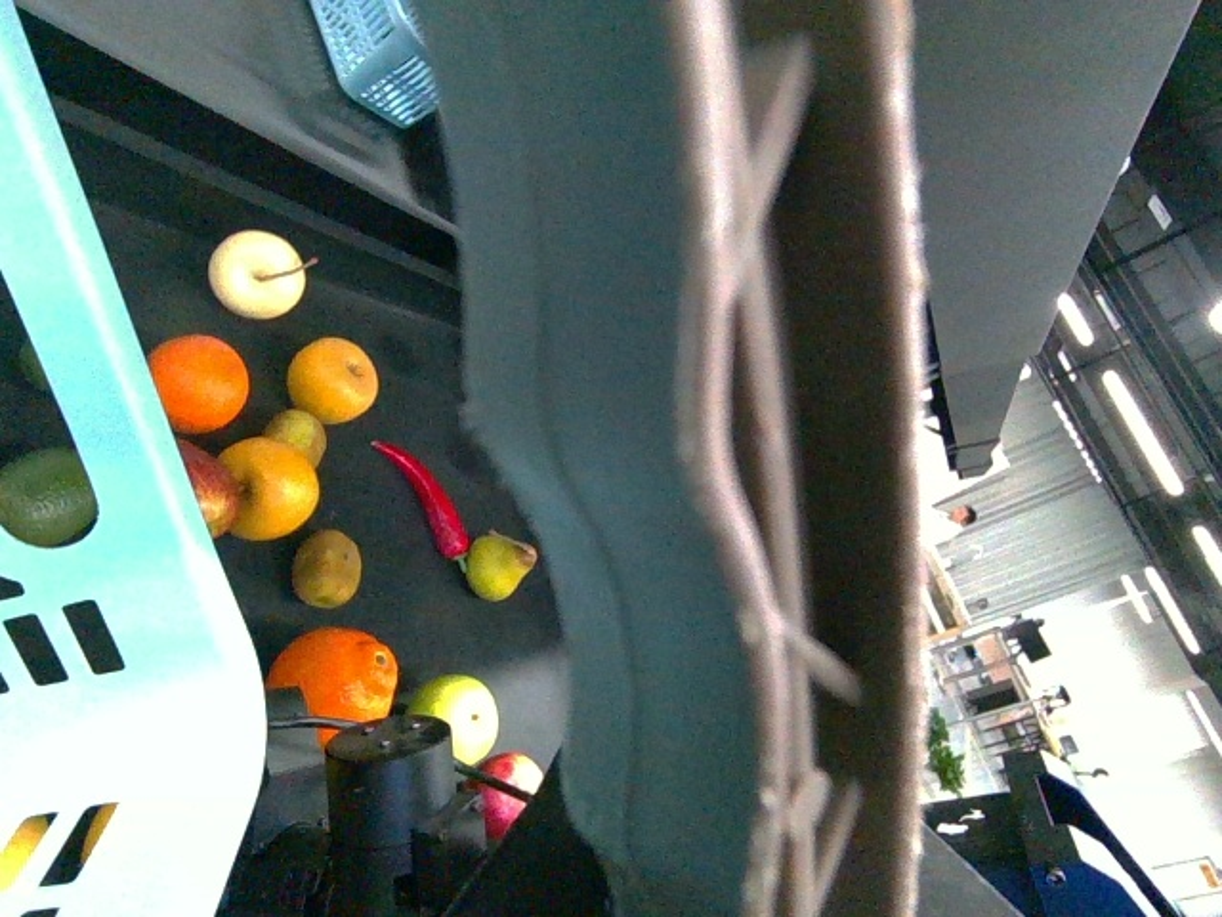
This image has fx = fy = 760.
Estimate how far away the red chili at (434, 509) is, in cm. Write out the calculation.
Actual span ≈ 13.8 cm
Edges: (392, 443), (463, 554)
Span in pixels = √((463 − 392)² + (554 − 443)²) = 132 px
Depth = focal length × actual span ÷ span in pixels = 760 × 13.8 ÷ 132 = 79.5 cm
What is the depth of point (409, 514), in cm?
78.7
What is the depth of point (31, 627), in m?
0.204
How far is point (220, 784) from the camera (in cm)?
21.4
